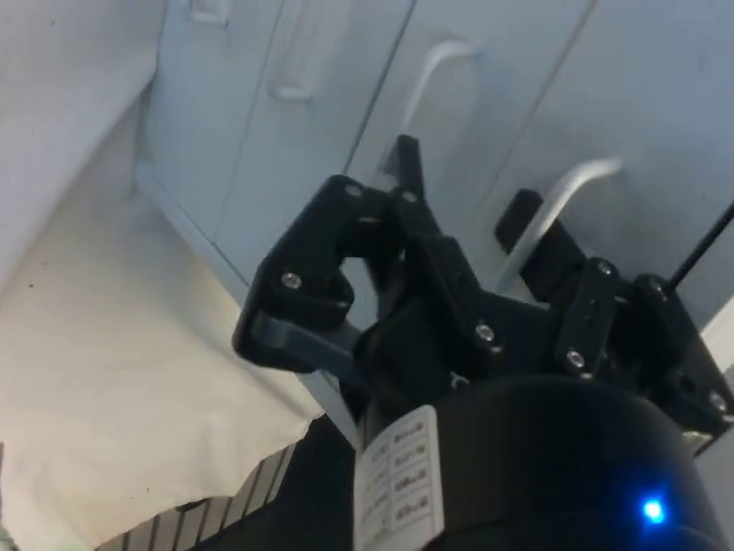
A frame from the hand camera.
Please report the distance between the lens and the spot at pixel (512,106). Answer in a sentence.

The distance from the camera to the spot at pixel (512,106) is 26.4 cm.

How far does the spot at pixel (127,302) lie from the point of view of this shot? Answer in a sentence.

From the viewpoint of this photo, the spot at pixel (127,302) is 56.9 cm away.

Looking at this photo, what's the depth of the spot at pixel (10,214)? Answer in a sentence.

From where the picture was taken, the spot at pixel (10,214) is about 42.2 cm away.

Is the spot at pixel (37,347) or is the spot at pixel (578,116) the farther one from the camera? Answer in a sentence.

Out of the spot at pixel (37,347) and the spot at pixel (578,116), the one further from the camera is the spot at pixel (37,347).

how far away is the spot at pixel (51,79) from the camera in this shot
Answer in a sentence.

The camera is separated from the spot at pixel (51,79) by 39.9 cm.

